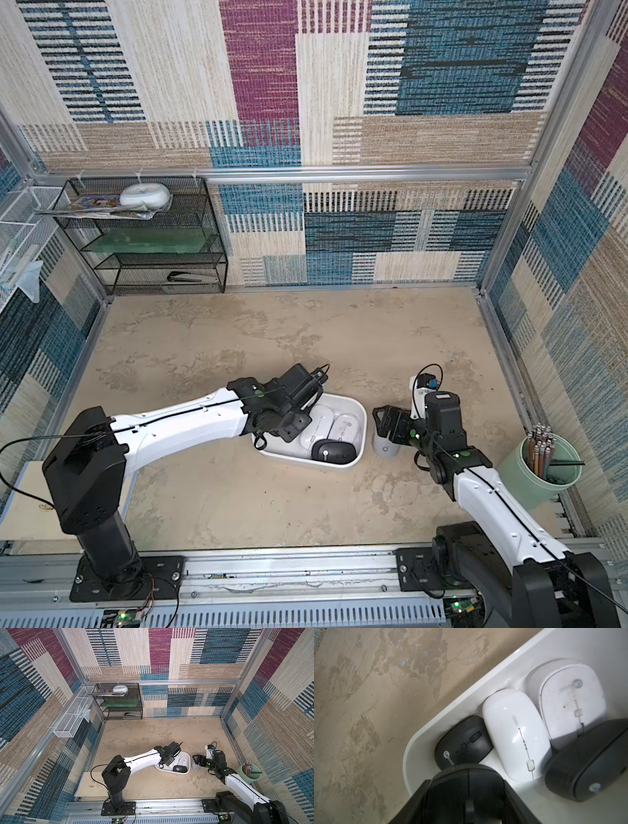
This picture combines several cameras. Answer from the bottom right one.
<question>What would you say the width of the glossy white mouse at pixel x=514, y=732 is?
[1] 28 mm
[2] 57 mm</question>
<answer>2</answer>
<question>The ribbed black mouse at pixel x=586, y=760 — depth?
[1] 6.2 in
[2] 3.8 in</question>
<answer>2</answer>
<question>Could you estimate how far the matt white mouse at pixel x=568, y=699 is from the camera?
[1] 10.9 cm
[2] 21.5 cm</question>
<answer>1</answer>
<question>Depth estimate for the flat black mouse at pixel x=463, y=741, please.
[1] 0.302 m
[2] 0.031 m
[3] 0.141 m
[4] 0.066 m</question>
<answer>3</answer>
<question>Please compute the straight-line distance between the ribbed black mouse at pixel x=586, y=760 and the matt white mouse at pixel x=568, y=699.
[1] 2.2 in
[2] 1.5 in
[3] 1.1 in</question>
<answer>1</answer>
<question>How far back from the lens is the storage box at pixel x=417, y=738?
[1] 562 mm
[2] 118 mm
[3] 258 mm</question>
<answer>2</answer>
